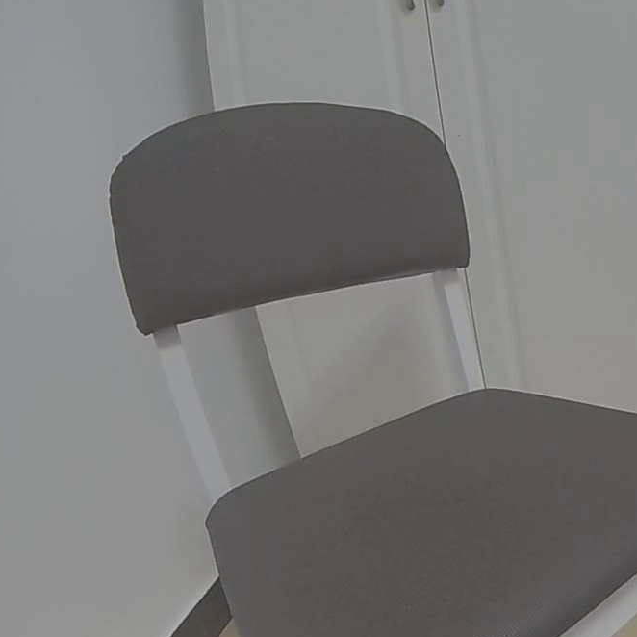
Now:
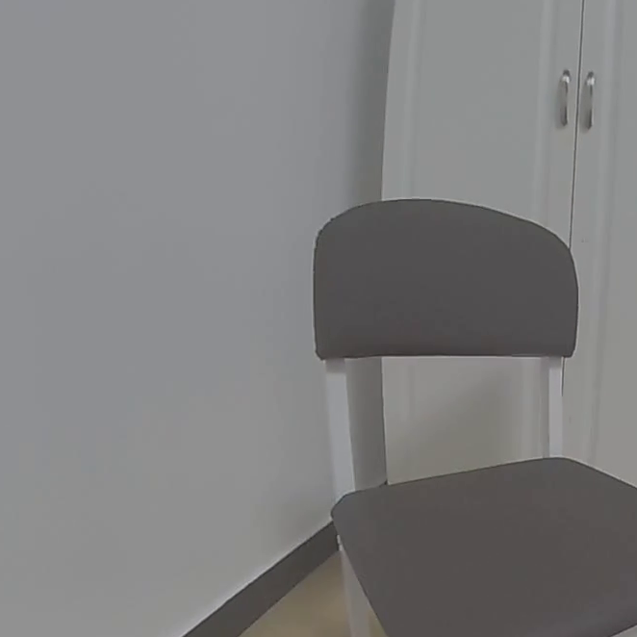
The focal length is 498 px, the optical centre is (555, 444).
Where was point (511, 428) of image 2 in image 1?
[424, 368]
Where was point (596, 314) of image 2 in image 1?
[491, 213]
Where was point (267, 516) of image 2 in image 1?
[181, 541]
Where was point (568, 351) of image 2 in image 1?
[462, 260]
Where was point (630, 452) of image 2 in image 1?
[568, 370]
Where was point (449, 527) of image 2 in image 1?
[345, 509]
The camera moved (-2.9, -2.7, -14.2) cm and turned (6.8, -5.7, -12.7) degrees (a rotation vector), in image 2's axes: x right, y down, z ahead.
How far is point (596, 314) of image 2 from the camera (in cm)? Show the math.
Match in image 1: (491, 213)
Lens distortion: too large to triangulate
Depth ≈ 92.6 cm
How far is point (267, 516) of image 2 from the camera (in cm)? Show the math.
Match in image 1: (181, 541)
Lens distortion: too large to triangulate
Depth ≈ 97.7 cm
